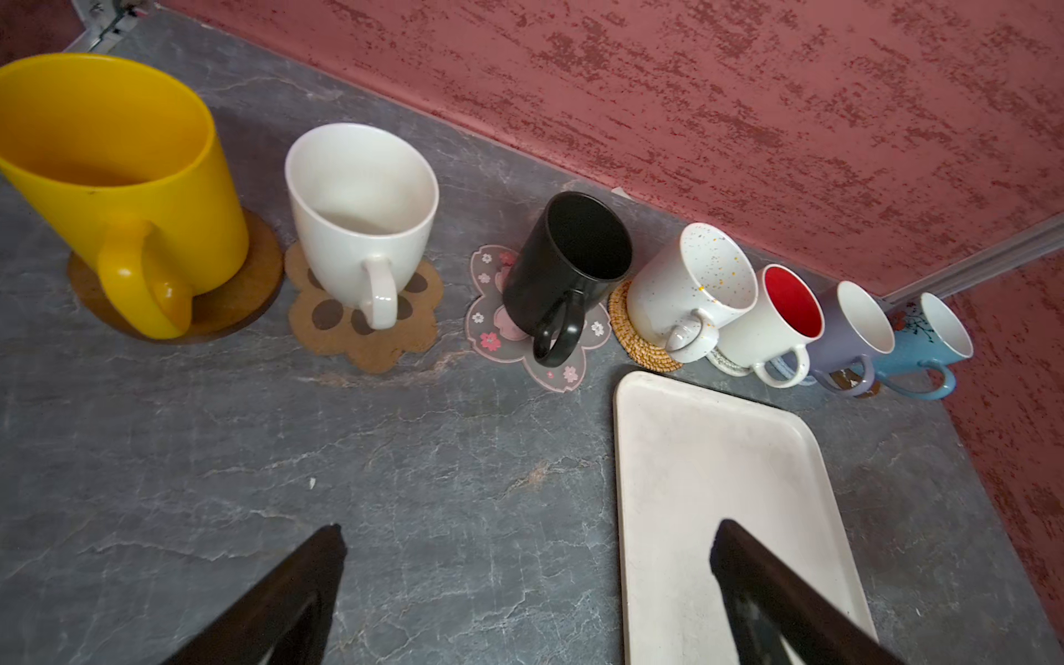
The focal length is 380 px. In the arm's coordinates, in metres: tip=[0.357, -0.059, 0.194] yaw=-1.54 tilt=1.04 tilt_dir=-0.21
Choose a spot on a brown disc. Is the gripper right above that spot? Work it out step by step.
Brown disc: at (241, 300)
Spot straight below the gripper: (414, 558)
Gap right in the picture ~ -0.139 m
Gap up in the picture ~ 0.143 m
Picture right, in the arm's axes = (cos(yaw), sin(yaw)) = (cos(-1.54), sin(-1.54)) = (0.031, -1.000)
Picture up, in the arm's axes = (-sin(yaw), cos(yaw)) = (1.000, 0.031)
Move = gap right * picture right + gap up * picture up = -0.139 * (0.031, -1.000) + 0.143 * (1.000, 0.031) = (0.139, 0.143) m
Goal = tip + move = (0.357, -0.059) + (0.139, 0.143) = (0.496, 0.084) m
Distance to move = sqrt(0.139**2 + 0.143**2) = 0.199 m
Lined up (within 0.02 m)? 0.199 >= 0.02, so no
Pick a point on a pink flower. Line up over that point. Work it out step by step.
Pink flower: at (489, 339)
Spot straight below the gripper: (414, 558)
Gap right in the picture ~ 0.041 m
Gap up in the picture ~ 0.155 m
Picture right, in the arm's axes = (cos(yaw), sin(yaw)) = (cos(-1.54), sin(-1.54)) = (0.031, -1.000)
Picture up, in the arm's axes = (-sin(yaw), cos(yaw)) = (1.000, 0.031)
Move = gap right * picture right + gap up * picture up = 0.041 * (0.031, -1.000) + 0.155 * (1.000, 0.031) = (0.156, -0.036) m
Goal = tip + move = (0.357, -0.059) + (0.156, -0.036) = (0.513, -0.095) m
Distance to move = sqrt(0.156**2 + (-0.036)**2) = 0.160 m
Lined up to begin with (within 0.02 m)? 0.160 >= 0.02, so no
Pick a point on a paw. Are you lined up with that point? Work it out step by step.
Paw: at (356, 345)
Spot straight below the gripper: (414, 558)
Gap right in the picture ~ -0.062 m
Gap up in the picture ~ 0.128 m
Picture right, in the arm's axes = (cos(yaw), sin(yaw)) = (cos(-1.54), sin(-1.54)) = (0.031, -1.000)
Picture up, in the arm's axes = (-sin(yaw), cos(yaw)) = (1.000, 0.031)
Move = gap right * picture right + gap up * picture up = -0.062 * (0.031, -1.000) + 0.128 * (1.000, 0.031) = (0.126, 0.066) m
Goal = tip + move = (0.357, -0.059) + (0.126, 0.066) = (0.483, 0.007) m
Distance to move = sqrt(0.126**2 + 0.066**2) = 0.142 m
Lined up (within 0.02 m)? 0.142 >= 0.02, so no
